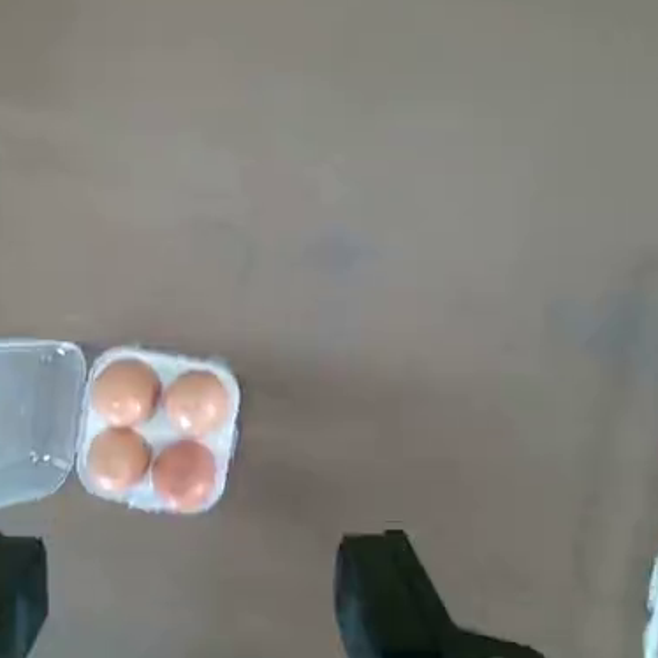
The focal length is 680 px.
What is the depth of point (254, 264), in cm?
47.1
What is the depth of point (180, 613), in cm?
49.6
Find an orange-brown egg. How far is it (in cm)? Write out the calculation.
Position in the image: (196, 400)
Endpoints: (175, 380), (220, 425)
Apparent size = sqrt((220 - 175)**2 + (425 - 380)**2) = 64 px
True size ~ 4.1 cm
Depth = focal length * true size / apparent size = 680 * 4.1 / 64 = 43.6 cm
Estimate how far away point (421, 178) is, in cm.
45.9
